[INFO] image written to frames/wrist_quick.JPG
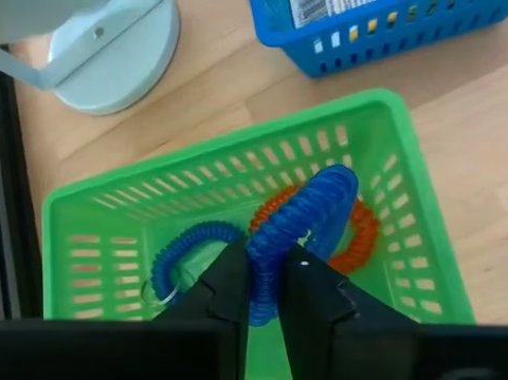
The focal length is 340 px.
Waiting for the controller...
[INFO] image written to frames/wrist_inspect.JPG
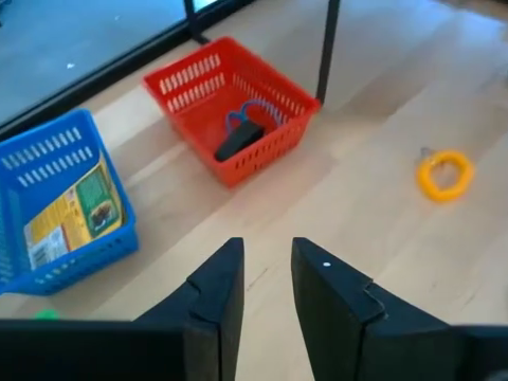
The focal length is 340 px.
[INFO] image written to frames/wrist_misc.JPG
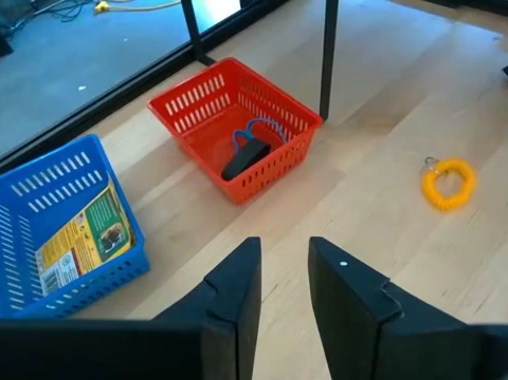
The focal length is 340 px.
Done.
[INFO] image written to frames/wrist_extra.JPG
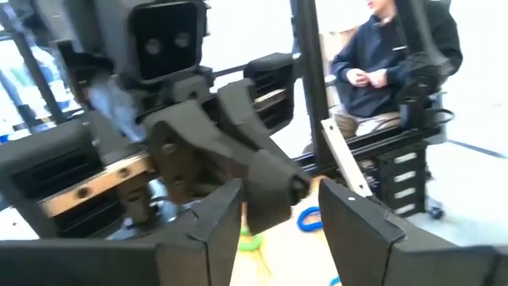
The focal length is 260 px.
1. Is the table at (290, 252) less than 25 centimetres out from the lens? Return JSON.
{"answer": false}
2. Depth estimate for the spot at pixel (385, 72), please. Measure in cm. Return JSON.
{"answer_cm": 111.1}
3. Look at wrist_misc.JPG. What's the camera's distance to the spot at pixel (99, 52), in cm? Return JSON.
{"answer_cm": 213.6}
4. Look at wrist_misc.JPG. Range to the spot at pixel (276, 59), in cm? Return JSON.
{"answer_cm": 47.4}
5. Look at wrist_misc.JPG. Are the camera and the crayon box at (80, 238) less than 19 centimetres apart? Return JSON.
{"answer": false}
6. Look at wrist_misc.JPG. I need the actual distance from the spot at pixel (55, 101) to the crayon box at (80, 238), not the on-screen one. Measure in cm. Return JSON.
{"answer_cm": 193.0}
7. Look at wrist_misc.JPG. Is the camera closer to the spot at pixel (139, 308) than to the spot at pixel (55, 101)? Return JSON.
{"answer": true}
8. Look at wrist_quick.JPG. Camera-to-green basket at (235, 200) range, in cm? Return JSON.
{"answer_cm": 17.6}
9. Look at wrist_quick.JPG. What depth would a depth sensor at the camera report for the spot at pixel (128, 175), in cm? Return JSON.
{"answer_cm": 13.7}
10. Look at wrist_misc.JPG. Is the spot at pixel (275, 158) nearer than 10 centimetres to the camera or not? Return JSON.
{"answer": false}
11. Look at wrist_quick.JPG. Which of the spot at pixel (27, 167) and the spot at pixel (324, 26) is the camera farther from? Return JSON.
{"answer": "spot at pixel (27, 167)"}
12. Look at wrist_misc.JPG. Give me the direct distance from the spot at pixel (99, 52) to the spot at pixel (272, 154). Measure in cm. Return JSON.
{"answer_cm": 224.6}
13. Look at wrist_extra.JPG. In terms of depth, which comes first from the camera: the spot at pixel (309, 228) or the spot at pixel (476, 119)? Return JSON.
{"answer": "spot at pixel (309, 228)"}
